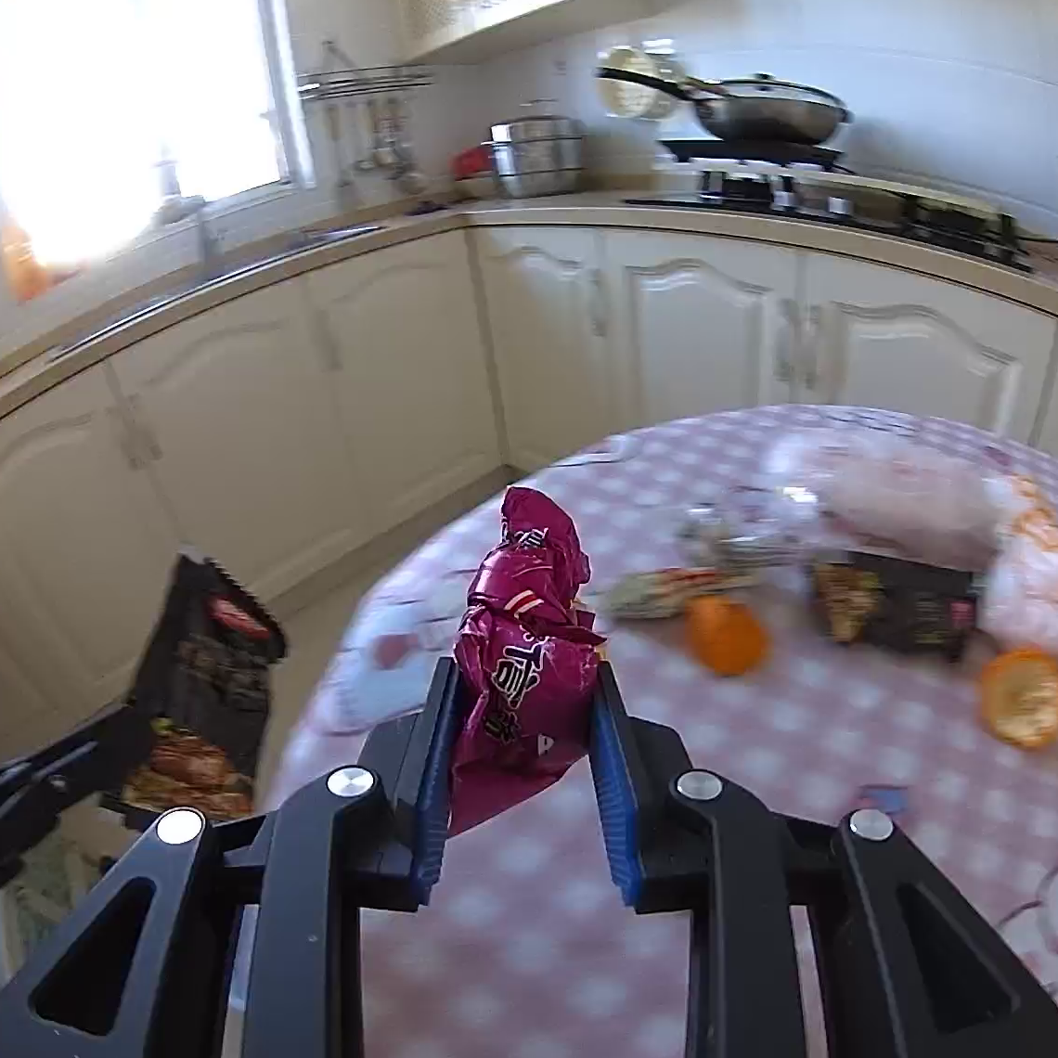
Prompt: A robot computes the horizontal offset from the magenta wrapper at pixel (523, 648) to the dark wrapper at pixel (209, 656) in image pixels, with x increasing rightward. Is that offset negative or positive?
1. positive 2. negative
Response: 2

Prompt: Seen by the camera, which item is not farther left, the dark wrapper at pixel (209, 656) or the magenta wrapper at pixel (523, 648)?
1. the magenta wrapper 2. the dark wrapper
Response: 1

